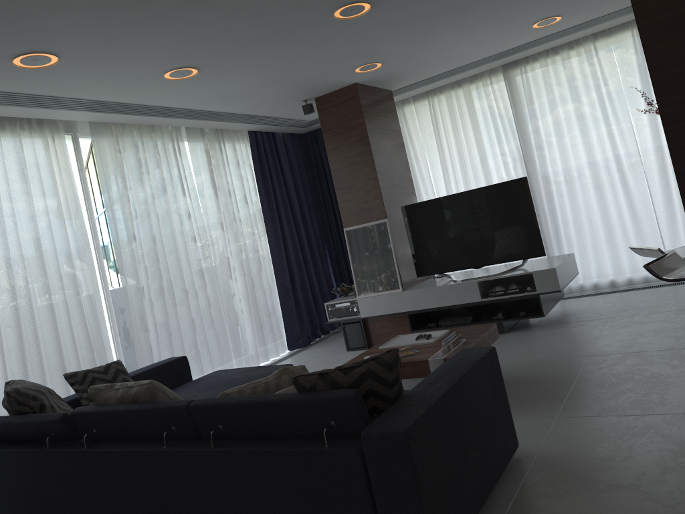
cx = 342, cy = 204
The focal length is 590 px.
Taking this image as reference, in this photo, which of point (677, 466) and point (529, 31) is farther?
point (529, 31)

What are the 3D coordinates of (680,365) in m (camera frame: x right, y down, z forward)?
(1.93, 0.92, 3.37)

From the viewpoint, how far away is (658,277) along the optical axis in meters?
2.66

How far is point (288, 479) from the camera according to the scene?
2.11 meters

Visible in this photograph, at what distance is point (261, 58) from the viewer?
438 centimetres

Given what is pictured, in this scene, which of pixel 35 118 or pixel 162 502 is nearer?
pixel 162 502

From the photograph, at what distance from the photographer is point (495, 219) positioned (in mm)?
5255

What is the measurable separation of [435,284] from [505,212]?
3.14 feet

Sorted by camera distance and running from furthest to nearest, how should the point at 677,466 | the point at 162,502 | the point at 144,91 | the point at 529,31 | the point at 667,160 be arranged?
the point at 667,160 > the point at 529,31 > the point at 144,91 > the point at 162,502 > the point at 677,466

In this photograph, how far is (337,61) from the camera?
16.0ft

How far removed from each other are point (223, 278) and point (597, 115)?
4.16 m

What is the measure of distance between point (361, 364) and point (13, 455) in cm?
206

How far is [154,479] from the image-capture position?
2481 mm

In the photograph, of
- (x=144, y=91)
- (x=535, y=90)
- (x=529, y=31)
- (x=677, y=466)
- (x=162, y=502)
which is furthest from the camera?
(x=535, y=90)

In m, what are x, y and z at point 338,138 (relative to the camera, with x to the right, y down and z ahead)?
(-0.04, -0.65, 5.85)

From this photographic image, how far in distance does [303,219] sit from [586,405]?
476 centimetres

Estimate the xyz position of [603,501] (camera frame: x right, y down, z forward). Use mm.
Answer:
(943, 1072, 2132)

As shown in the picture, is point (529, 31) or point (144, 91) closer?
point (144, 91)

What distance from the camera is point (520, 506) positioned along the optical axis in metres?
2.23

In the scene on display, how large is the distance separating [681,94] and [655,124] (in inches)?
156

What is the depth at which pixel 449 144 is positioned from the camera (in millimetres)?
6842

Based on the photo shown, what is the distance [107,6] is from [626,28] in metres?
4.93

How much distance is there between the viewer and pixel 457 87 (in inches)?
267
